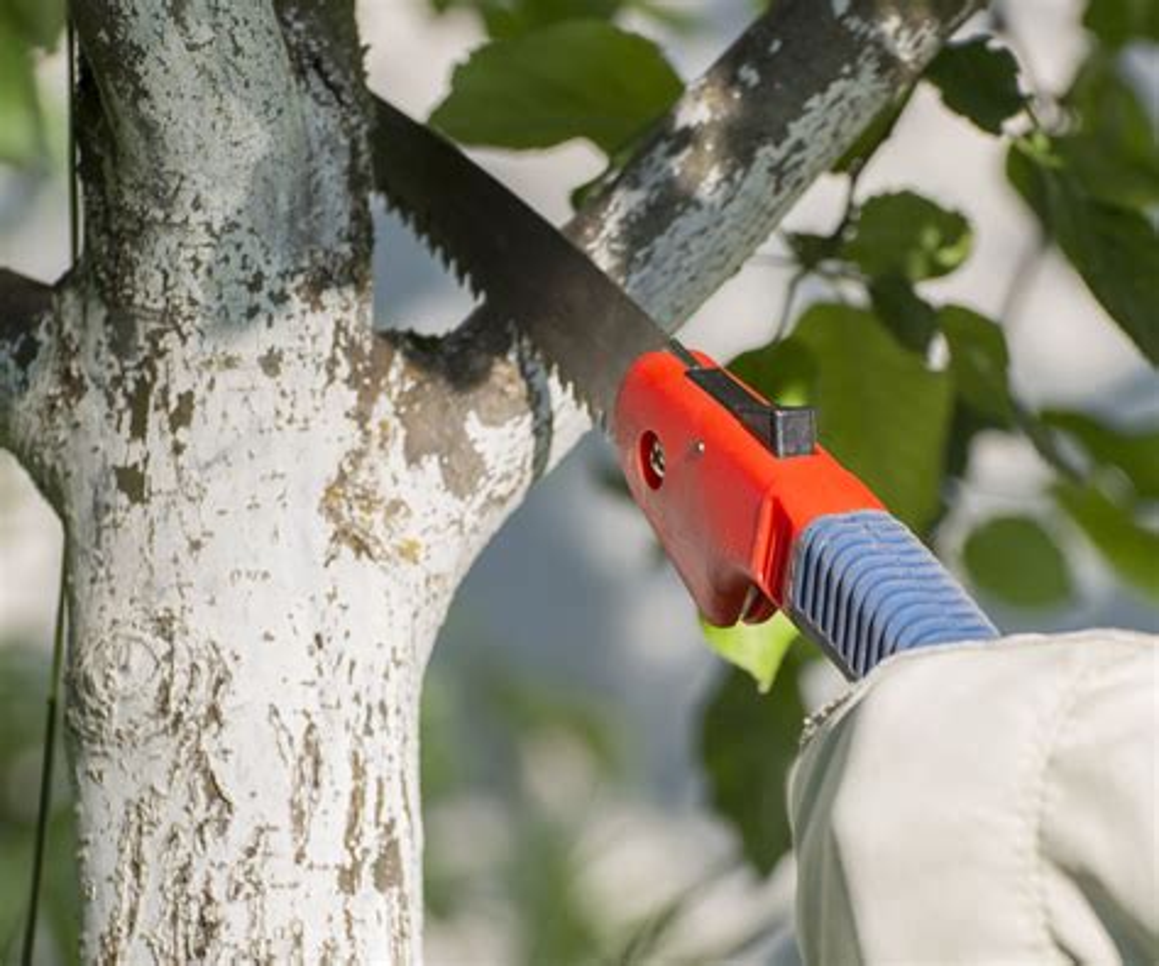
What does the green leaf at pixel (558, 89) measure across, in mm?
42 mm
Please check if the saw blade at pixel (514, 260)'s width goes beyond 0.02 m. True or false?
True
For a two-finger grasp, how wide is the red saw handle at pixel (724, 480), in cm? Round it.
6 cm
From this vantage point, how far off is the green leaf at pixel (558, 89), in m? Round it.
1.27 m
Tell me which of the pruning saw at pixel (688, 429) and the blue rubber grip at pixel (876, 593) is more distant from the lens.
The pruning saw
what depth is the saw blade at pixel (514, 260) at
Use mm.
1233 mm
